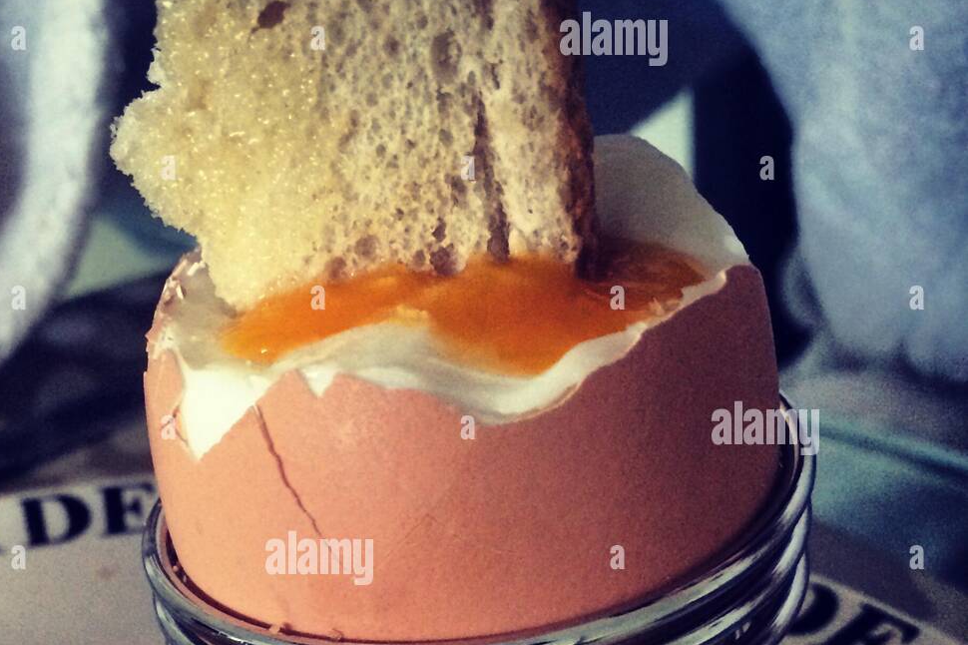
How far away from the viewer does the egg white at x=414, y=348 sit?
approx. 4.8 inches

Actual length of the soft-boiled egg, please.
approx. 1.6 inches

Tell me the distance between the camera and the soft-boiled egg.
approx. 4.7 inches

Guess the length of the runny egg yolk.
approx. 1.3 inches

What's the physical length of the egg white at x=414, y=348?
approx. 1.5 inches

